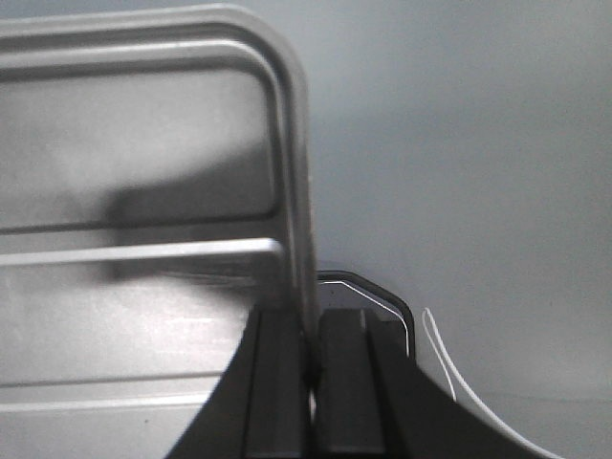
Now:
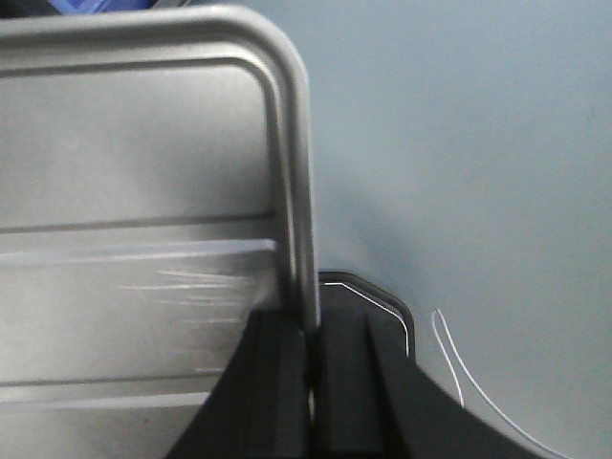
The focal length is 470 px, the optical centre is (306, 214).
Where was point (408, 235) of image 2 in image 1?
[409, 234]
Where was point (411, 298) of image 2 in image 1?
[412, 297]
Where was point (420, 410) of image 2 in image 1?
on the gripper
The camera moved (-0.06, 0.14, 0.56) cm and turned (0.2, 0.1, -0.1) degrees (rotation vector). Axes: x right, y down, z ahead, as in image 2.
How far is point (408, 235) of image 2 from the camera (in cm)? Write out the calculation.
In image 1: (409, 234)
Lens distortion: small
Without the rotation = (409, 234) rotated by (-0.2, -0.1, 0.1) degrees = (408, 236)
Parallax in y = 236 − 235 = 1 px, too small to triangulate
Depth ≈ 95.3 cm
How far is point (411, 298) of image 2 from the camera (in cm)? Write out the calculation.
In image 1: (412, 297)
Lens distortion: small
Without the rotation = (412, 297) rotated by (-0.2, -0.1, 0.1) degrees = (411, 299)
Parallax in y = 299 − 298 = 1 px, too small to triangulate
Depth ≈ 101.9 cm
